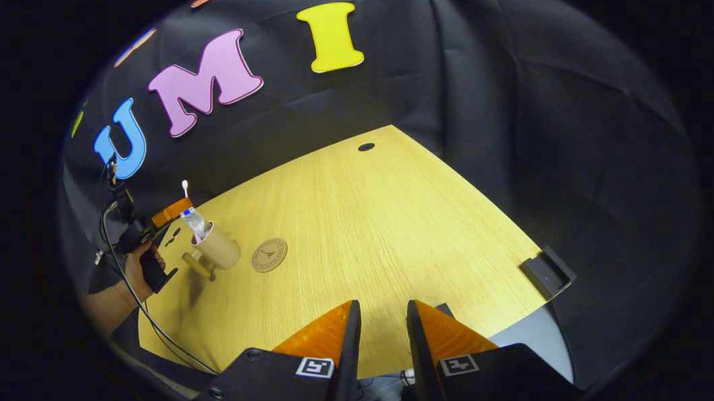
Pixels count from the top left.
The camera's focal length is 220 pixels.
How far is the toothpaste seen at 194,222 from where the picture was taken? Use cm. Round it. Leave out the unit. 34
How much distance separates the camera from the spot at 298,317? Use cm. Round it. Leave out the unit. 26
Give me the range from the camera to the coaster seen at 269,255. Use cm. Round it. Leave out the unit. 39
